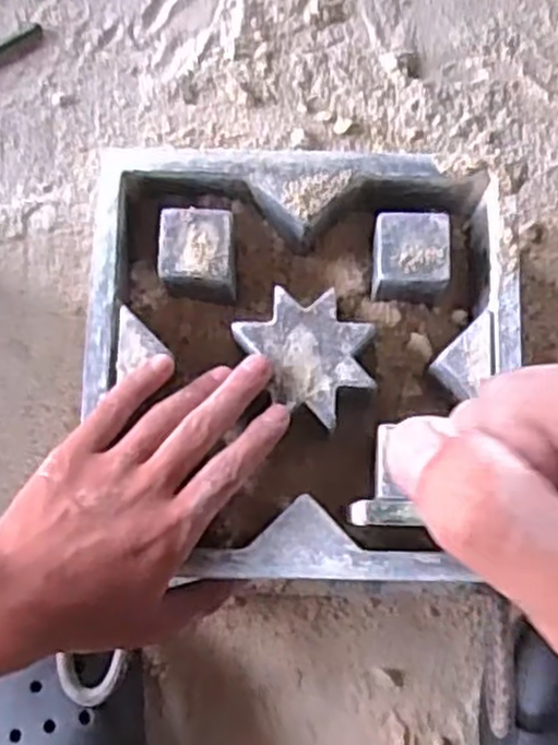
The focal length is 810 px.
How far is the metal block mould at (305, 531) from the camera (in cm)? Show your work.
Edges: (83, 363), (522, 363)
Physical size ~ 24.5 cm
Size in pixels = 522 - 83 = 439 px
Distance from the camera = focal length * physical size / size in pixels = 810 * 24.5 / 439 = 45.2 cm
